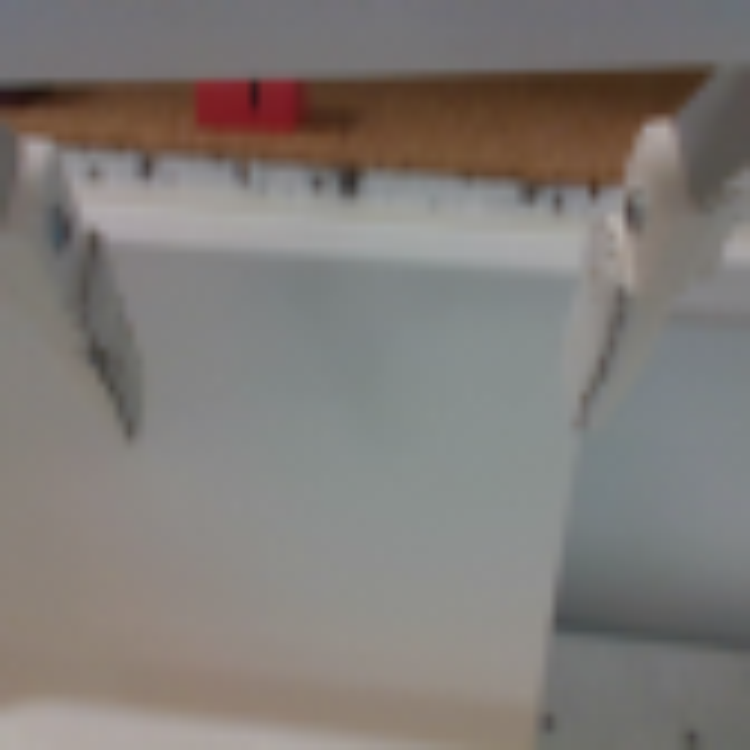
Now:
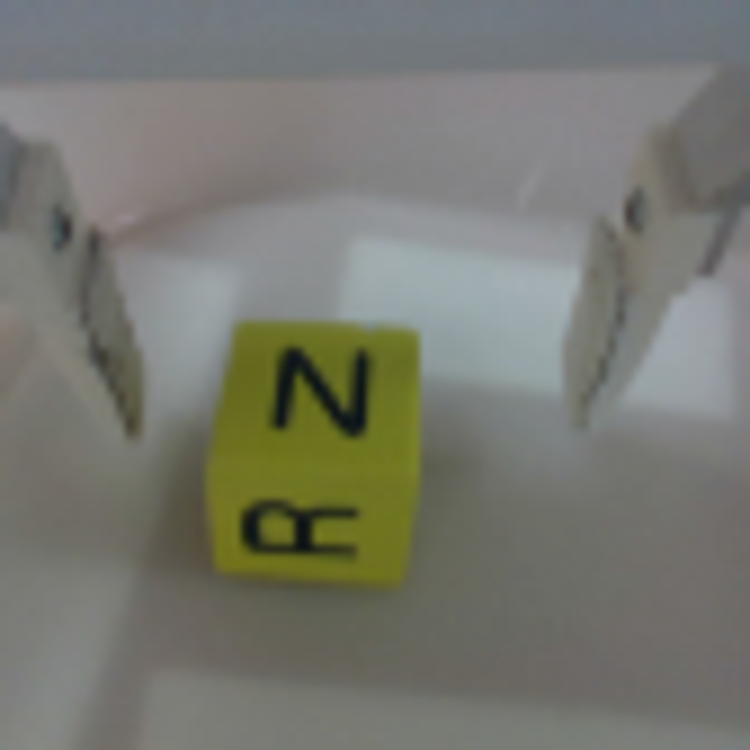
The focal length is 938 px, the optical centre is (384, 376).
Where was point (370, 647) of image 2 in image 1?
out of view
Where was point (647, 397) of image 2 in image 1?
out of view
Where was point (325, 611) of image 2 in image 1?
out of view
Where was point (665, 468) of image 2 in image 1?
out of view
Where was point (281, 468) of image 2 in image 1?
out of view
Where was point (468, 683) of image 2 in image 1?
out of view
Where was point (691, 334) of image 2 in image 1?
out of view
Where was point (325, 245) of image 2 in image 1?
out of view
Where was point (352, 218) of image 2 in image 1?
out of view
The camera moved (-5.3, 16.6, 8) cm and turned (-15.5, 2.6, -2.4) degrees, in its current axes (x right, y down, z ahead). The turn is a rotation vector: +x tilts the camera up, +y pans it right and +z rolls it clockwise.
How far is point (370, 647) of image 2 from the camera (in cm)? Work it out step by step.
Same point in image 1: out of view, so can't triangulate
Depth ~ 16.4 cm
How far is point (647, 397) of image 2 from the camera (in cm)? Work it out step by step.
Same point in image 1: out of view, so can't triangulate
Depth ~ 21.5 cm
